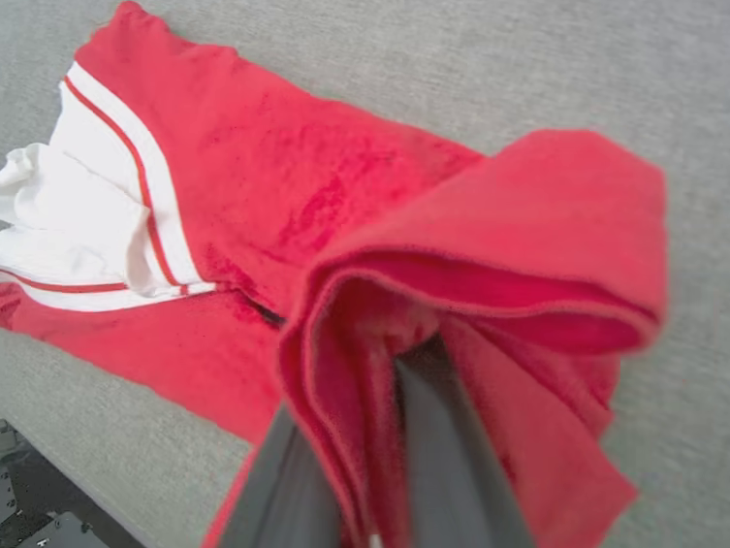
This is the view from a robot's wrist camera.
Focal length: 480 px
<question>Roughly how far is the point at (349, 216) from the point at (343, 104) in the actual scene (millimeters)? No need to be exact. Don't use digits.</question>
<answer>fifty-three millimetres</answer>
<question>How big is the depth gap between the point at (172, 410) and the point at (349, 216) (millimeters)? No need to be exact. Don't use digits.</question>
<answer>twenty-nine millimetres</answer>
<question>The point at (488, 17) is how far from the camera (millimeters)? No need to be exact. Don't use digits.</question>
<answer>two hundred seven millimetres</answer>
